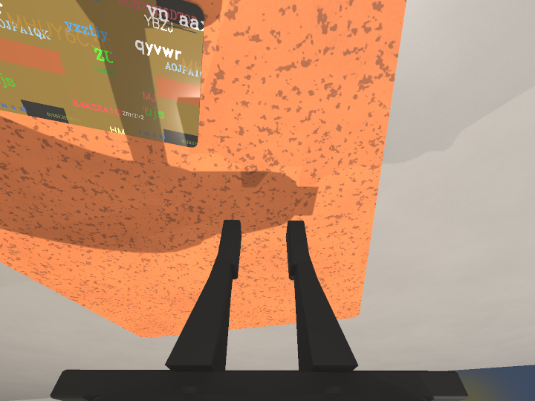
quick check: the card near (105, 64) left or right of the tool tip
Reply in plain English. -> Relative to the end effector, the card near (105, 64) falls on the left.
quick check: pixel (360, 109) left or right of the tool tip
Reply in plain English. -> Relative to the end effector, pixel (360, 109) falls on the right.
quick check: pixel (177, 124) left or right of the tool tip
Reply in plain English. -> Relative to the end effector, pixel (177, 124) falls on the left.
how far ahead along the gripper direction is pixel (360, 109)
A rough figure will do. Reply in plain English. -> For the fingertips to be even with pixel (360, 109), the arm must advance 3 cm.
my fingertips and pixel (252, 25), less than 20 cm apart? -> yes
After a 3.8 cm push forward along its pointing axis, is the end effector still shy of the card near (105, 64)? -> no
